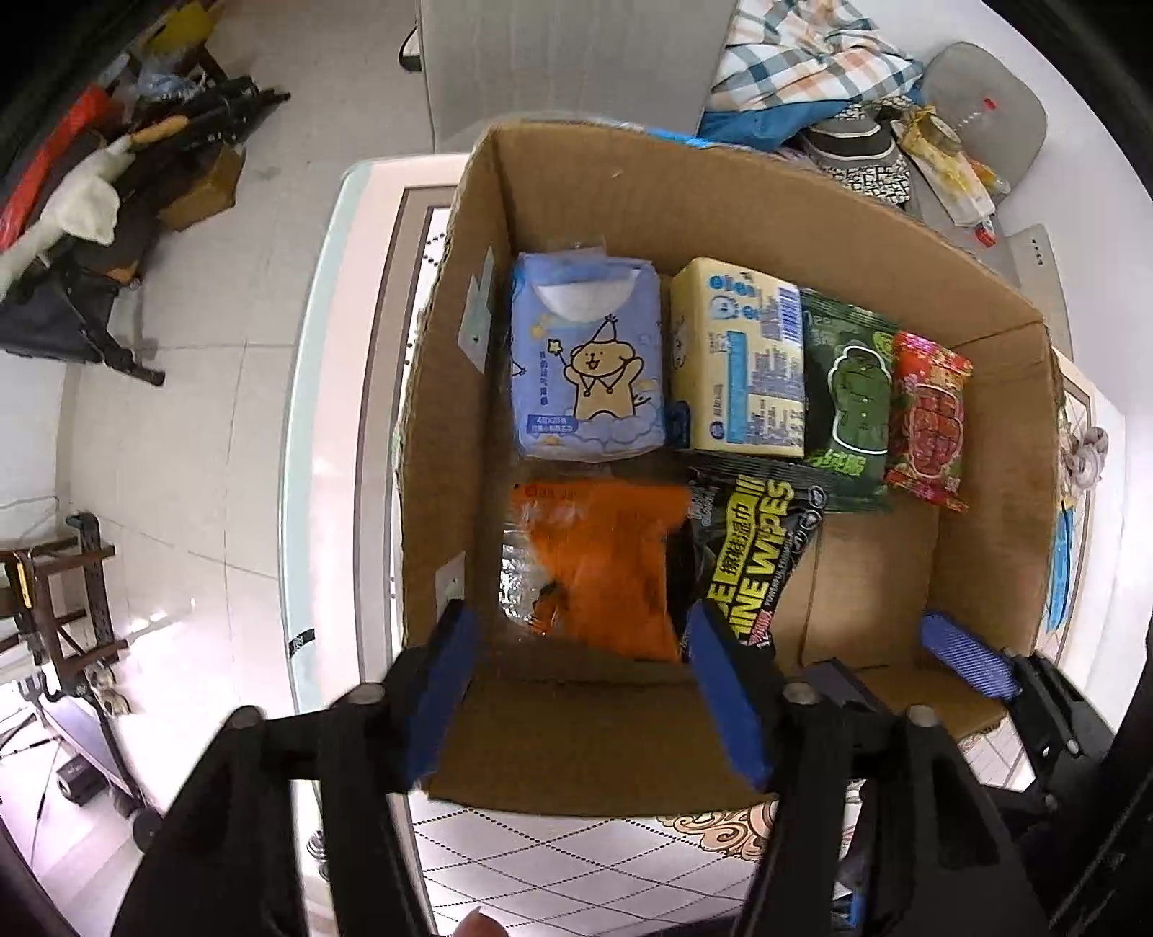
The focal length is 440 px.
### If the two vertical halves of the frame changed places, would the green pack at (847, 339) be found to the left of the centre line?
yes

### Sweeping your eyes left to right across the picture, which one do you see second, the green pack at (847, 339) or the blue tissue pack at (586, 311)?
the green pack

